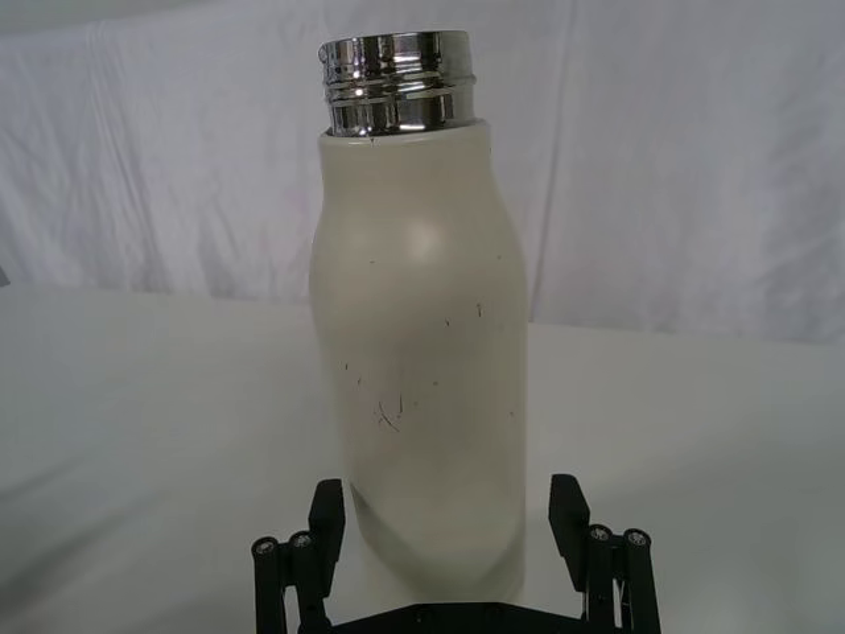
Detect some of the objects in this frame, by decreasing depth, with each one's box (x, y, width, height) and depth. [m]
- white curtain: [0, 0, 845, 342], 0.456 m
- cream metal bottle: [310, 32, 217, 569], 0.126 m

